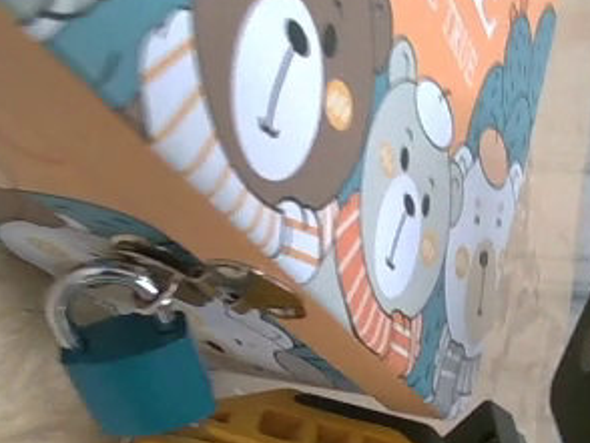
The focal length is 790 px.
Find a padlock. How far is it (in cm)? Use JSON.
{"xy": [133, 363], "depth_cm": 14.6}
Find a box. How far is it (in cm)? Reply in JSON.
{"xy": [261, 63], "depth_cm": 10.3}
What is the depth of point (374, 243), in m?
0.137
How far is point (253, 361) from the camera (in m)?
0.181
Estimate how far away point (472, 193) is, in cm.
17.4
